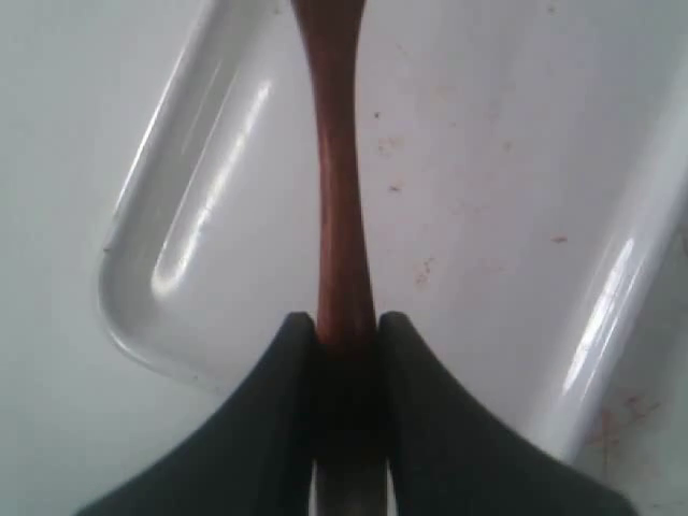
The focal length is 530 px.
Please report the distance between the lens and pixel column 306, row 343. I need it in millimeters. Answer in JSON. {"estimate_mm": 104}
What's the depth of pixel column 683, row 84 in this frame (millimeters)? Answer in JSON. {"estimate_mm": 207}
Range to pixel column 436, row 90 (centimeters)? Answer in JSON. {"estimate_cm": 21.5}
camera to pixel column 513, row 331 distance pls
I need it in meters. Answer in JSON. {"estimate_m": 0.205}
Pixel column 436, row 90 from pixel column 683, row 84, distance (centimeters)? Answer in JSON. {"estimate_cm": 9.4}
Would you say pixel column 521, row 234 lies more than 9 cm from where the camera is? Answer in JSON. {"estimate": true}
